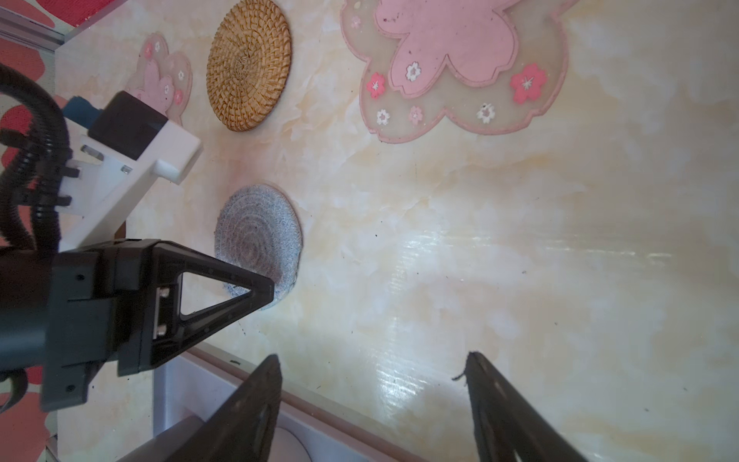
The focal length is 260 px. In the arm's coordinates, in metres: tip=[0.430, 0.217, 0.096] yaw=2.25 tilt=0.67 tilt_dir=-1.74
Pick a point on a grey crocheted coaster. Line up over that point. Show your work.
Grey crocheted coaster: at (258, 226)
Where the gripper would land: (427, 307)
Gap right in the picture ≈ -0.153 m
Gap up in the picture ≈ 0.048 m
Picture right, in the arm's axes = (cos(yaw), sin(yaw)) = (cos(2.25), sin(2.25)) = (-0.628, 0.778)
Picture up, in the arm's axes = (-sin(yaw), cos(yaw)) = (-0.778, -0.628)
Move = gap right × picture right + gap up × picture up = -0.153 × (-0.628, 0.778) + 0.048 × (-0.778, -0.628) = (0.059, -0.149) m
New position = tip + move = (0.430, 0.217) + (0.059, -0.149) = (0.489, 0.068) m
Length of the move = √(0.059² + (-0.149)²) = 0.160 m
Lined up already (within 0.02 m)? 0.160 ≥ 0.02, so no
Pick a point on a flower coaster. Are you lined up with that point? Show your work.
Flower coaster: at (465, 60)
Where the gripper would land: (427, 307)
Gap right in the picture ≈ 0.025 m
Gap up in the picture ≈ 0.139 m
Picture right, in the arm's axes = (cos(yaw), sin(yaw)) = (cos(2.25), sin(2.25)) = (-0.628, 0.778)
Picture up, in the arm's axes = (-sin(yaw), cos(yaw)) = (-0.778, -0.628)
Move = gap right × picture right + gap up × picture up = 0.025 × (-0.628, 0.778) + 0.139 × (-0.778, -0.628) = (-0.124, -0.068) m
New position = tip + move = (0.430, 0.217) + (-0.124, -0.068) = (0.306, 0.149) m
Length of the move = √((-0.124)² + (-0.068)²) = 0.141 m
Lined up (within 0.02 m)? 0.141 ≥ 0.02, so no
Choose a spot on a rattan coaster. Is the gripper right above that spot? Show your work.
Rattan coaster: at (250, 49)
Where the gripper would land: (427, 307)
Gap right in the picture ≈ -0.155 m
Gap up in the picture ≈ 0.195 m
Picture right, in the arm's axes = (cos(yaw), sin(yaw)) = (cos(2.25), sin(2.25)) = (-0.628, 0.778)
Picture up, in the arm's axes = (-sin(yaw), cos(yaw)) = (-0.778, -0.628)
Move = gap right × picture right + gap up × picture up = -0.155 × (-0.628, 0.778) + 0.195 × (-0.778, -0.628) = (-0.054, -0.243) m
New position = tip + move = (0.430, 0.217) + (-0.054, -0.243) = (0.376, -0.026) m
Length of the move = √((-0.054)² + (-0.243)²) = 0.249 m
Lined up (within 0.02 m)? 0.249 ≥ 0.02, so no
